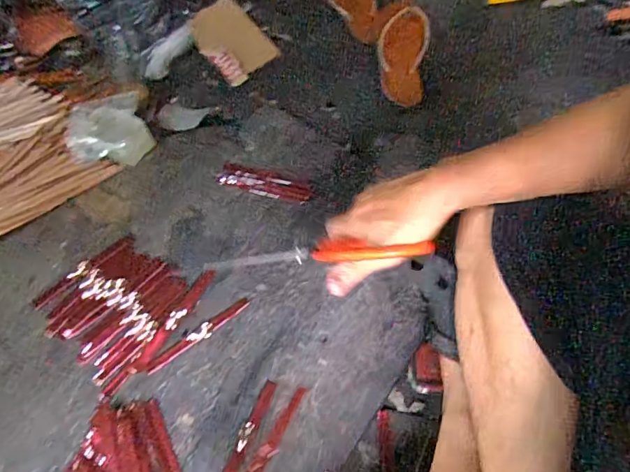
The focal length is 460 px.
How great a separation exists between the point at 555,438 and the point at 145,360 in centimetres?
44.0

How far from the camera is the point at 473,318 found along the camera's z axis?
1.523 ft

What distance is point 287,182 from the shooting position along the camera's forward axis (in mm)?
668

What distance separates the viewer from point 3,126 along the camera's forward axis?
734 mm

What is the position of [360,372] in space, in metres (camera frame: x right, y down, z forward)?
(0.053, 0.162, 0.543)

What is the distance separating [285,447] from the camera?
498 millimetres

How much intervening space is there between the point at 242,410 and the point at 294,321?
0.120 m

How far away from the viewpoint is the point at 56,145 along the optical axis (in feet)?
2.368

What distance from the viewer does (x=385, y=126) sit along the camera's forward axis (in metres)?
0.794

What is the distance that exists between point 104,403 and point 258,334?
18.9 cm

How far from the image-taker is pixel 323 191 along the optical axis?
66.1 centimetres

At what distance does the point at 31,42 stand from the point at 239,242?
0.570 meters

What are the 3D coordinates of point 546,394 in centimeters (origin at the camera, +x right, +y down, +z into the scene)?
(20.8, 14.2, 41.1)

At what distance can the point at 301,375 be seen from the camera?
1.766 ft

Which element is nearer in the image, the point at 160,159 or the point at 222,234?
the point at 222,234

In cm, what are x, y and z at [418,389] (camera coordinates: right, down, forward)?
(12.5, 18.7, 55.5)

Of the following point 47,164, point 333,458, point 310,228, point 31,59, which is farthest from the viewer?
point 31,59

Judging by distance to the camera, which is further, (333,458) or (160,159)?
(160,159)

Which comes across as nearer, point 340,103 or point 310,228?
point 310,228

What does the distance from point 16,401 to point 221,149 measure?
426 mm

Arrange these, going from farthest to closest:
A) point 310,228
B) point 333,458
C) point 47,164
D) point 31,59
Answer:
point 31,59 → point 47,164 → point 310,228 → point 333,458

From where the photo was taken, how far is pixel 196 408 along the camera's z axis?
525 millimetres

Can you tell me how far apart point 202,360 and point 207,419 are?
0.222 feet
